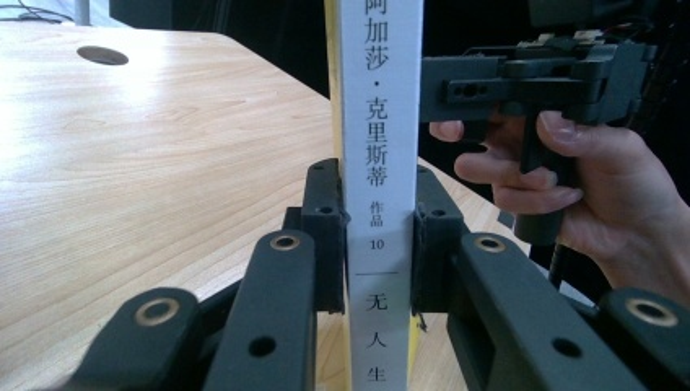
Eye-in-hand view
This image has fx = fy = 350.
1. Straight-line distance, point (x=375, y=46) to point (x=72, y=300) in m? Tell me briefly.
About 0.210m, straight-line.
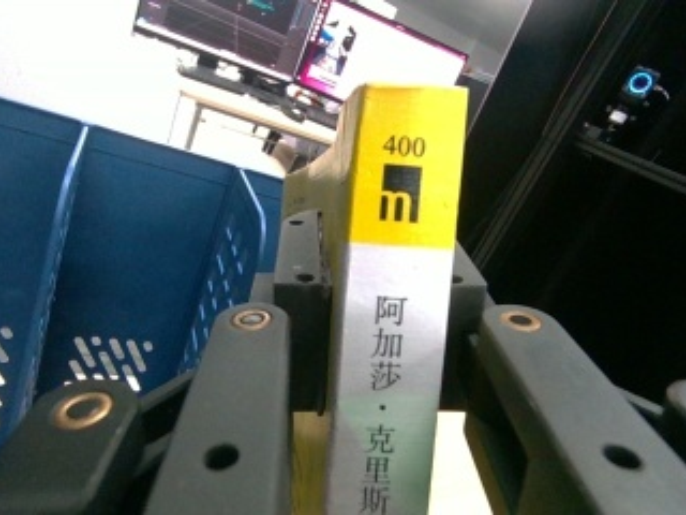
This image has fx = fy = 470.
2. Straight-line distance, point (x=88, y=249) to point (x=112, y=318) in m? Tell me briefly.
About 0.051m, straight-line.
